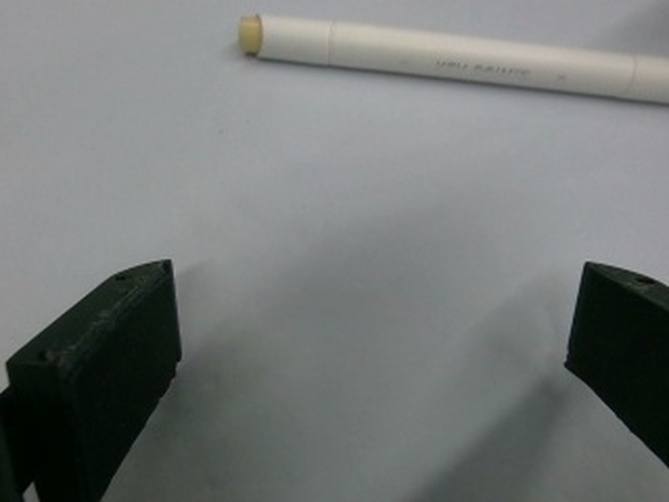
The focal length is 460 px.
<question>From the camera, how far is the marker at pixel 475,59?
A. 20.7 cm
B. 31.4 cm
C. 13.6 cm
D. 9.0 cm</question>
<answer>C</answer>
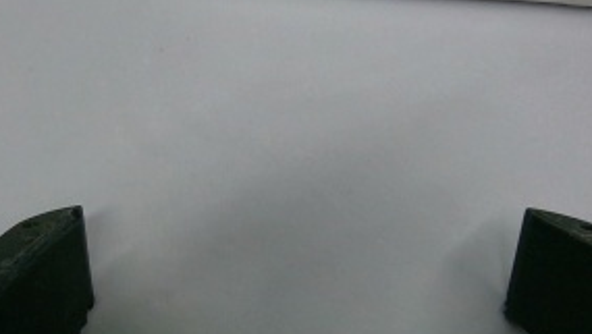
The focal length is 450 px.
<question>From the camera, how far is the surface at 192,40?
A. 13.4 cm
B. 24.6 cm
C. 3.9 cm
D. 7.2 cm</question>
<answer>A</answer>
